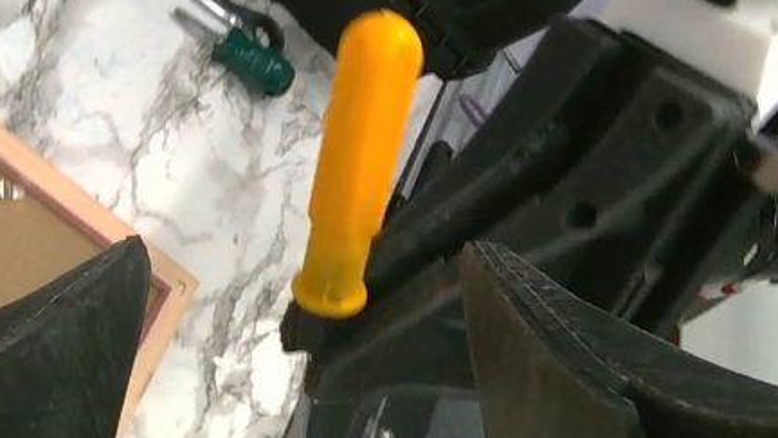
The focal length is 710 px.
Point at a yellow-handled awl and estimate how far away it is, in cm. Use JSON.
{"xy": [380, 47], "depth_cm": 14.6}
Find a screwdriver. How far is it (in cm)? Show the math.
Location: (260, 65)
Edge pixels: (190, 11), (286, 87)
Apparent size = √((286 − 190)² + (87 − 11)²) = 122 px
True size ≈ 8.8 cm
Depth = focal length × true size / apparent size = 710 × 8.8 / 122 = 51.2 cm
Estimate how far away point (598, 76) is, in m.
0.19
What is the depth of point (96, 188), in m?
0.42
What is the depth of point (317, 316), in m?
0.18
